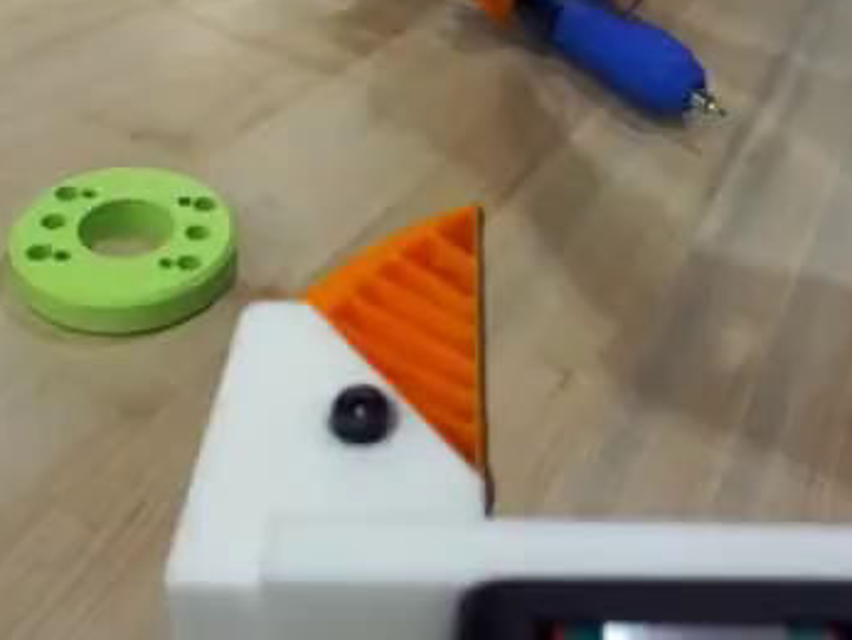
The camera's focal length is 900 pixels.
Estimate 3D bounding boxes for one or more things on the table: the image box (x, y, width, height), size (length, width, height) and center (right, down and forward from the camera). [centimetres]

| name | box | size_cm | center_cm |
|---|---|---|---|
| green plastic ring | [7, 167, 229, 168] | [8.4, 8.2, 2.1] | [-12.5, -2.8, 38.2] |

